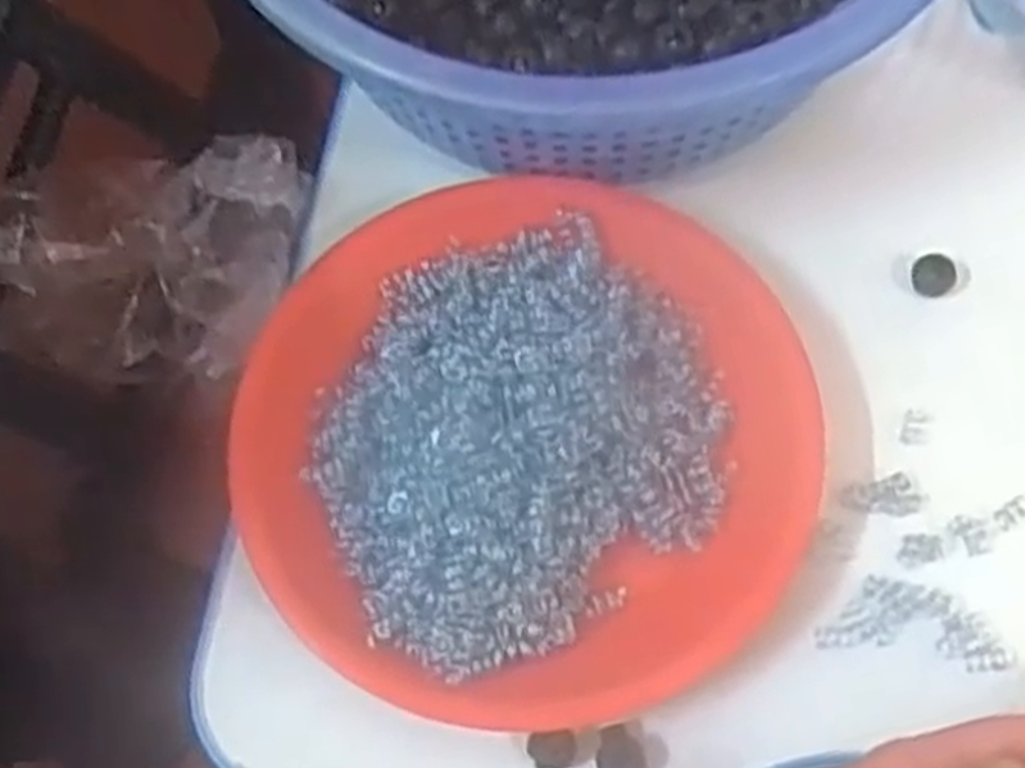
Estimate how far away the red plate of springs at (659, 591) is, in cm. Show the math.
Edges: (228, 452), (826, 452)
True span ≈ 20.5 cm
Span in pixels = 826 - 228 = 598 px
Focal length ≈ 1190 px
Depth = focal length * true span / span in pixels = 1190 * 20.5 / 598 = 40.8 cm
